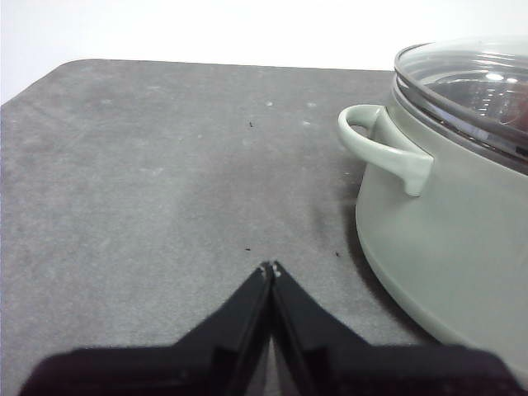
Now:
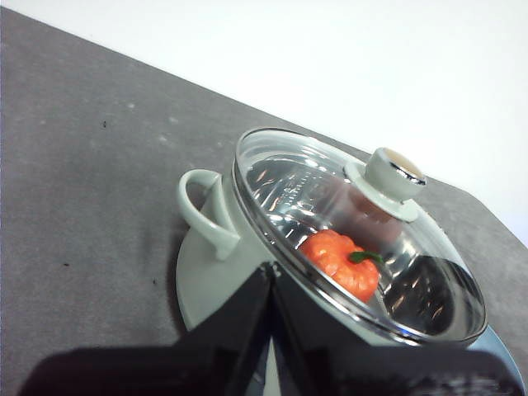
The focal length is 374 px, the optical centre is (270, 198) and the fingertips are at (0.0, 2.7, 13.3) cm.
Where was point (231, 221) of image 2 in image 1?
[414, 144]
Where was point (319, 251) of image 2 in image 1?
out of view
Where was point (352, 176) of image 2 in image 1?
out of view
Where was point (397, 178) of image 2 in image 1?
out of view
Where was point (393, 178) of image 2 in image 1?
out of view
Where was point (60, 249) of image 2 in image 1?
[239, 236]
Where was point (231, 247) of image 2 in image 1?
[424, 173]
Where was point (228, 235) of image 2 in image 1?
[417, 158]
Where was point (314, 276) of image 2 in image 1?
out of view
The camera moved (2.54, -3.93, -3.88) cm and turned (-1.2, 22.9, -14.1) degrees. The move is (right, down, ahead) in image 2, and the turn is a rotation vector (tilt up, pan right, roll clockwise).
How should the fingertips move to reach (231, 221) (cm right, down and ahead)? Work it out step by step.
Match in image 1: (414, 144)
Lens distortion: small
Corrected for the turn = (414, 144) rotated by (1.2, -22.9, 14.1) degrees = (268, 157)
Shift in y = 157 - 221 = -64 px
Pixels from centre = 157 - 198 = -41 px
Depth = (focal length · move down - pixels from centre · move ahead) / shift = (374 · (-3.93) - (-41) · (-3.88)) / (-64) = (-1469.82 - 159.08) / (-64) = -1628.9 / (-64) = 25.5 cm
Right of the camera = (x - centre x) · depth / focal length = (231 - 270) · 25.5 / 374 = -2.7 cm
Down from the camera = (y - centre y) · depth / focal length = (221 - 198) · 25.5 / 374 = 1.6 cm
Offset = (right, down, depth) - fingertips = (-2.7, 1.6, 25.5) - (0.0, 2.7, 13.3) = (-2.7, -1.1, 12.2) cm
Between the fingers? no
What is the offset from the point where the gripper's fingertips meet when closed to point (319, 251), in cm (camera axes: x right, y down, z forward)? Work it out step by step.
Match in image 1: out of view, so can't triangulate
Depth by eye ≈ 31.6 cm
Right of the camera = (x - centre x) · depth / focal length = (319 - 270) · 31.6 / 374 = 4.1 cm
Down from the camera = (y - centre y) · depth / focal length = (251 - 198) · 31.6 / 374 = 4.5 cm
Offset = (right, down, depth) - fingertips = (4.1, 4.5, 31.6) - (0.0, 2.7, 13.3) = (4.1, 1.8, 18.3) cm
Between the fingers? no
